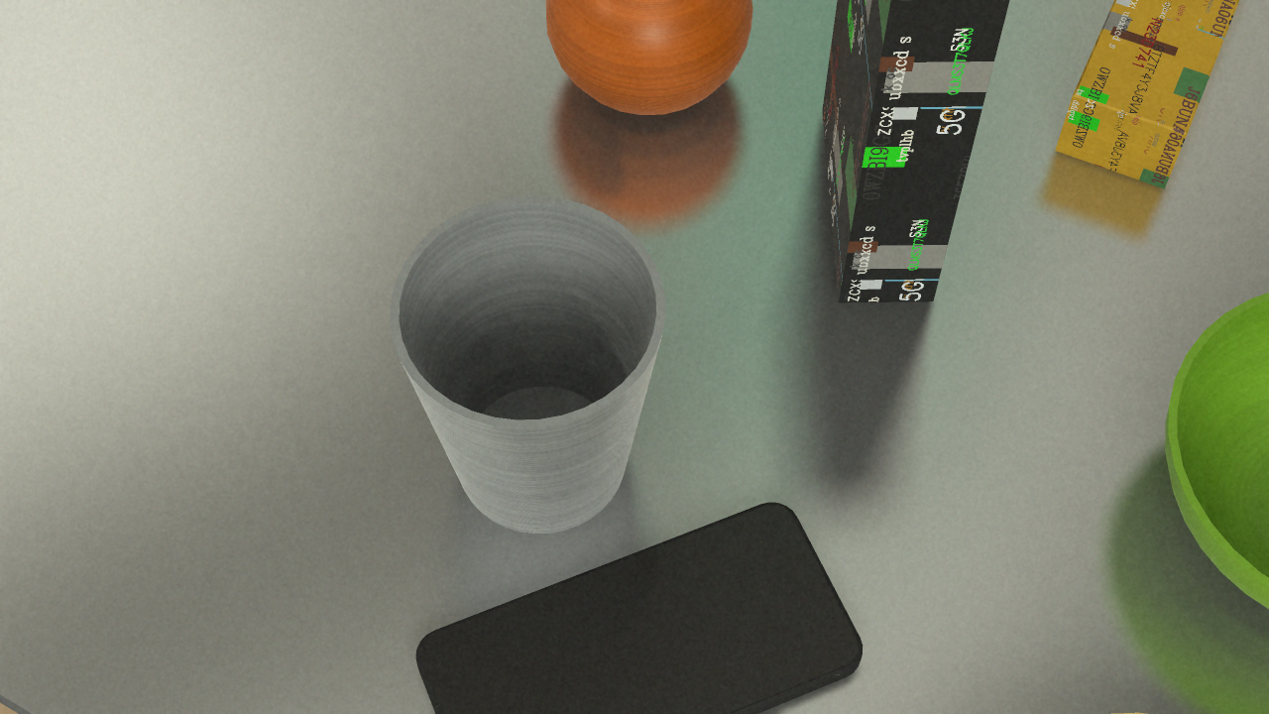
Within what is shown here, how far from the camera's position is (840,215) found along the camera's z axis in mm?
713

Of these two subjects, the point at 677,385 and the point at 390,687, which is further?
the point at 677,385

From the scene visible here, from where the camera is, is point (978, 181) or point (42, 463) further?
point (978, 181)

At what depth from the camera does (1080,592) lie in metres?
0.66

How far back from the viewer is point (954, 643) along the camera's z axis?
650mm

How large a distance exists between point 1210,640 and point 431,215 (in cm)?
33.8

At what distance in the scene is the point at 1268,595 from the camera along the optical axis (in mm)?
609

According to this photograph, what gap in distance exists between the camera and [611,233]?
618mm

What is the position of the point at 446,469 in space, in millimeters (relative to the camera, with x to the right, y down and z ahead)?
(-70, 42, 685)

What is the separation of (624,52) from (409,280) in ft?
0.52

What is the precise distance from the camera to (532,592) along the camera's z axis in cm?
65.2

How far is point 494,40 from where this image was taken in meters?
0.79

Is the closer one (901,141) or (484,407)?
(901,141)

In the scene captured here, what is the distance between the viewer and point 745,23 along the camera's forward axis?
734 millimetres

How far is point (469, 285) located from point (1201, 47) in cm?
31.8

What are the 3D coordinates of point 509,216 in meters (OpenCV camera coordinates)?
(-0.042, -0.047, 0.625)

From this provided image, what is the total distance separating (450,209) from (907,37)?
23.0 cm

